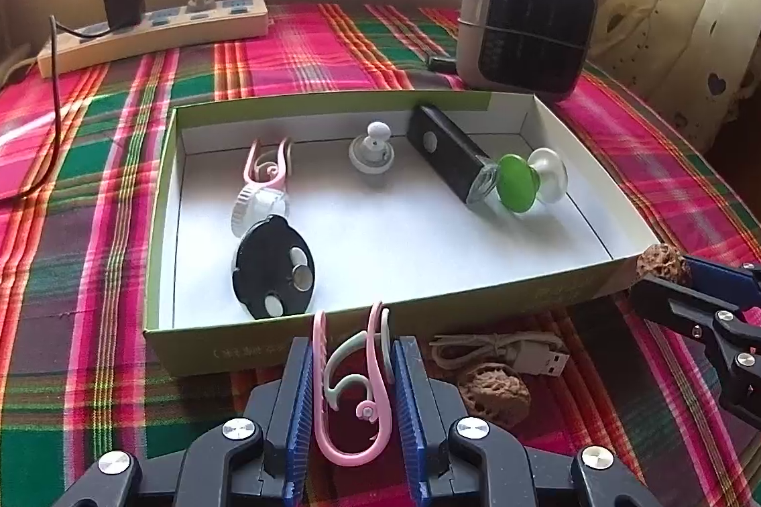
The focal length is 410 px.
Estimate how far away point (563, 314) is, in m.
0.183
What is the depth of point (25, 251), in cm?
17.8
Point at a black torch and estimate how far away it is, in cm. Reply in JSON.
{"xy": [450, 161], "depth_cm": 22.7}
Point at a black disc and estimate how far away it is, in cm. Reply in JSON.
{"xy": [272, 275], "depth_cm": 15.2}
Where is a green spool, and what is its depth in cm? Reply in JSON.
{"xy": [527, 181], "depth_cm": 20.9}
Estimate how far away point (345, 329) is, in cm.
13.9
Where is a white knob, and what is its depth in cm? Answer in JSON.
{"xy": [373, 147], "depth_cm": 22.2}
